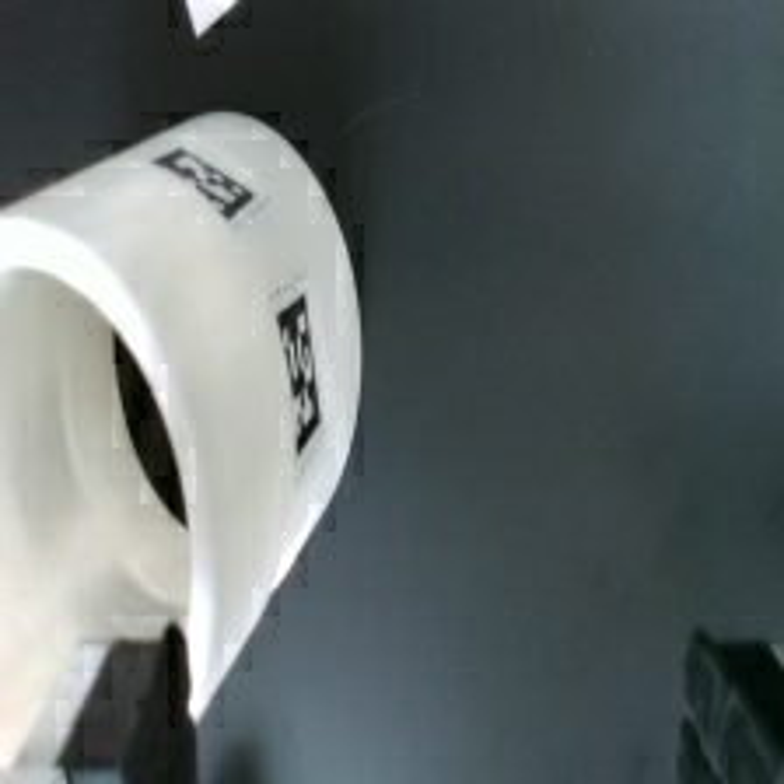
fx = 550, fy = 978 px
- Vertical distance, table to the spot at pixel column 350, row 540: 0 cm
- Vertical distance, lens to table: 19 cm
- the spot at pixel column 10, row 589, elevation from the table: 7 cm
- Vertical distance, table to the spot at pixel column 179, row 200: 7 cm
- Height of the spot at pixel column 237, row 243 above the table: 6 cm
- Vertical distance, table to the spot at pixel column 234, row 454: 9 cm
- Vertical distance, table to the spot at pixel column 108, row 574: 5 cm
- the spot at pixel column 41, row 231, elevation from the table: 9 cm
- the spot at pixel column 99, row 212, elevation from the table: 8 cm
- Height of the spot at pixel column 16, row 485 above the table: 6 cm
